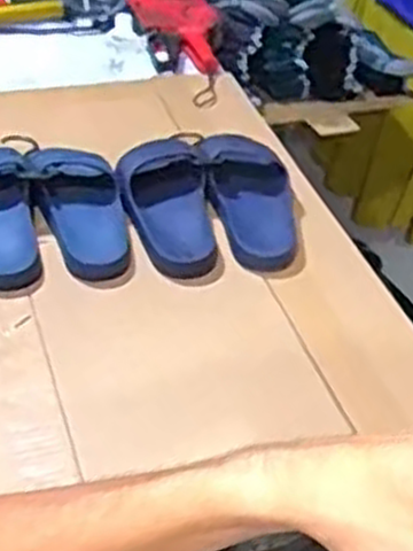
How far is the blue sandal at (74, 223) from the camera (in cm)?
99.1
